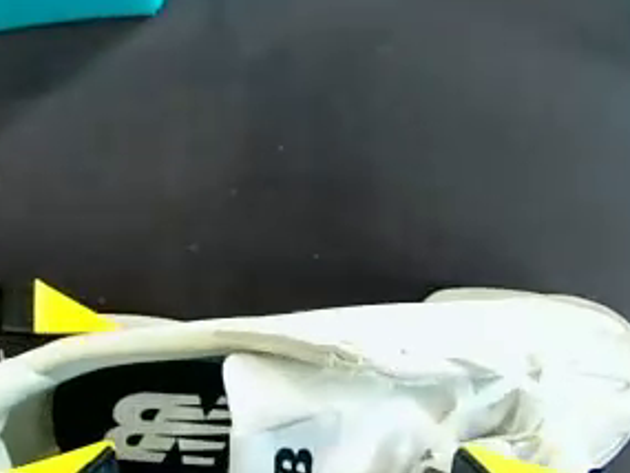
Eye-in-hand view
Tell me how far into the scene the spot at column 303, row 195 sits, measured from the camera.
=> 23.1 cm
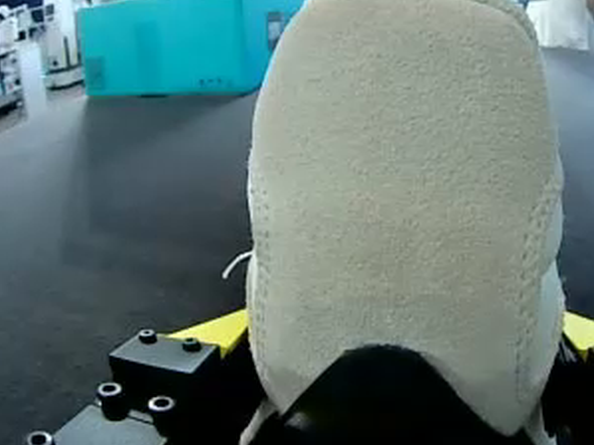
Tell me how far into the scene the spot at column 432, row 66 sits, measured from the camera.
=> 6.5 cm
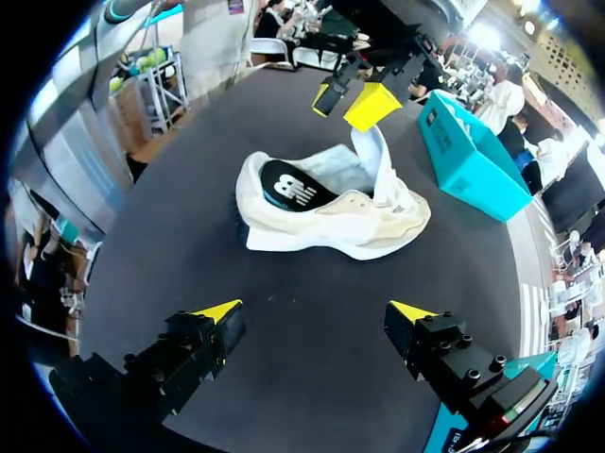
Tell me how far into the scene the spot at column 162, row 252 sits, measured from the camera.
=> 23.3 cm
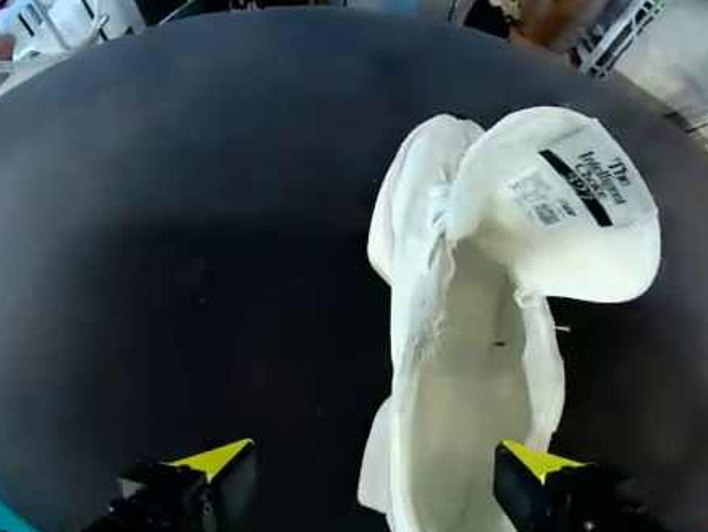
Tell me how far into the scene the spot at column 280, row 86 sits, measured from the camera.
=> 28.9 cm
